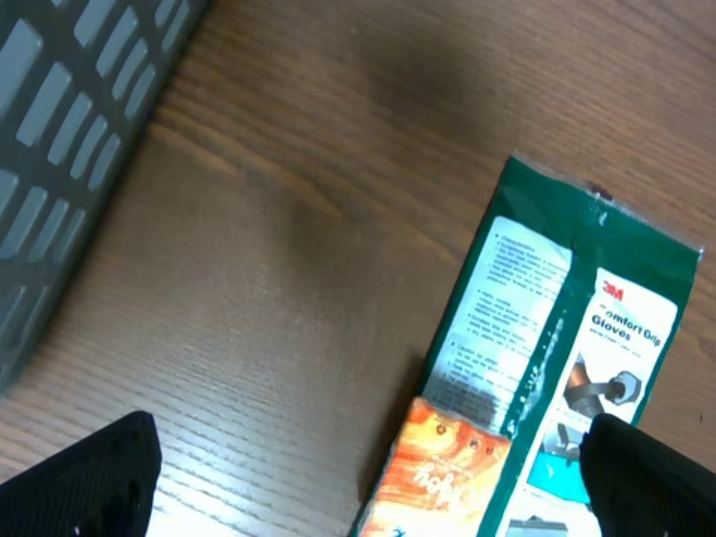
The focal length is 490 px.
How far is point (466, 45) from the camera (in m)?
0.302
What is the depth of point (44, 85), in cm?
14.4
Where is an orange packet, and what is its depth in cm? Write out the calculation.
Location: (448, 457)
Edges: (387, 465), (485, 507)
Size in the image = sqrt((485 - 387)**2 + (507 - 465)**2) = 107 px
Real size ~ 5.2 cm
Distance = focal length * real size / size in the image = 490 * 5.2 / 107 = 23.8 cm
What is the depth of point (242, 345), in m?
0.265
